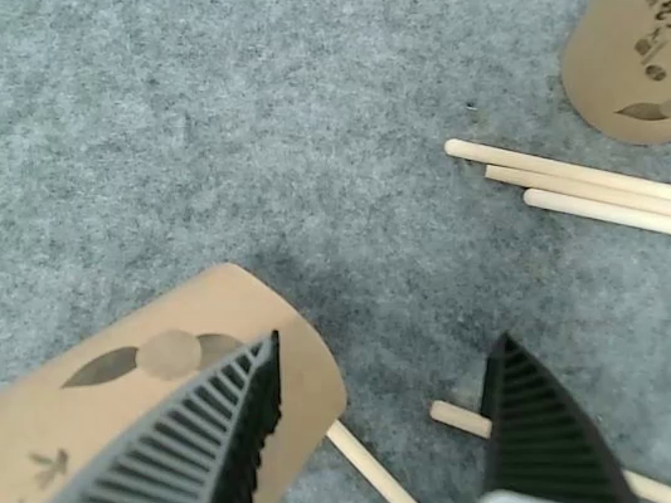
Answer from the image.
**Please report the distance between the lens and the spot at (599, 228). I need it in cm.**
16.6 cm

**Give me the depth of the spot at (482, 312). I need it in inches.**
6.4 in

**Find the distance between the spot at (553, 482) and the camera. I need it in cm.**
8.0 cm

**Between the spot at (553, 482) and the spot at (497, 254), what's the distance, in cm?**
9.1 cm

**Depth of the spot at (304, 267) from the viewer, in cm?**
16.3 cm

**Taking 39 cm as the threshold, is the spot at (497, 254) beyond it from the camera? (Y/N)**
N

